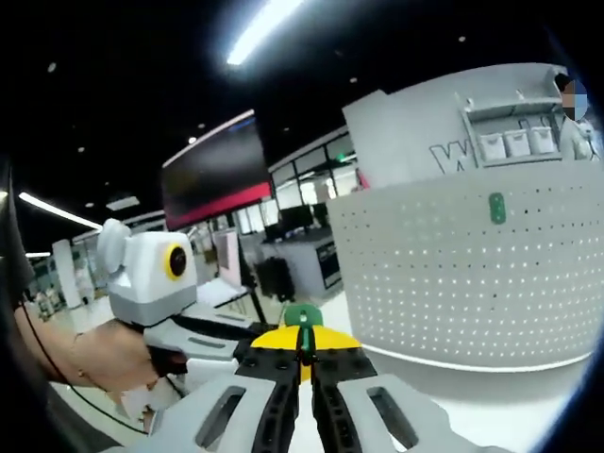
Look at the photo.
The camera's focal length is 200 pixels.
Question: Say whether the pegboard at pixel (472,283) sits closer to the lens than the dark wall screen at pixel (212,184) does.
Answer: Yep

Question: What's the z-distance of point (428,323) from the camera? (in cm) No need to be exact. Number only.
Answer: 30

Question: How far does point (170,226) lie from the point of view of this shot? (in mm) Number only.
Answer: 801

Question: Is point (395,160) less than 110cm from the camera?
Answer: Nope

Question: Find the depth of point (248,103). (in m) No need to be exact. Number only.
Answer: 2.20

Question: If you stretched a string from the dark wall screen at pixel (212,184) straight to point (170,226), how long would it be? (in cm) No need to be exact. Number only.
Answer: 35

